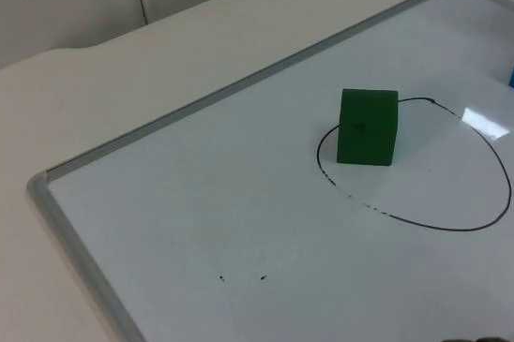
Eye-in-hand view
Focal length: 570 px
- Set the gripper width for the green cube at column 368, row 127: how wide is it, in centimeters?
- 5.0 centimeters or so.
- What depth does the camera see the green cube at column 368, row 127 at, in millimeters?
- Around 504 millimeters.
